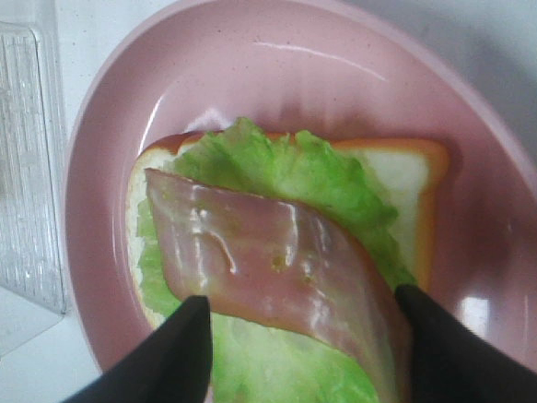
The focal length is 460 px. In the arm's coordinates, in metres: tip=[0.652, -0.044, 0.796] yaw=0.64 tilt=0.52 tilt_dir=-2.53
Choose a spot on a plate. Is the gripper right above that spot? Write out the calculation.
Plate: at (322, 68)
Going straight down, the gripper lands at: (293, 323)
Gap right in the picture ≈ -0.022 m (as if seen from straight overhead; perspective puts the point's pixel right of the landing spot)
Gap up in the picture ≈ 0.060 m
Picture right, in the arm's axes = (cos(yaw), sin(yaw)) = (cos(0.64), sin(0.64)) = (0.802, 0.597)
Picture up, in the arm's axes = (-sin(yaw), cos(yaw)) = (-0.597, 0.802)
Move = gap right × picture right + gap up × picture up = -0.022 × (0.802, 0.597) + 0.060 × (-0.597, 0.802) = (-0.053, 0.035) m
Goal = tip + move = (0.652, -0.044) + (-0.053, 0.035) = (0.599, -0.009) m
Length of the move = √((-0.053)² + 0.035²) = 0.064 m
Lined up (within 0.02 m)? 0.064 ≥ 0.02, so no
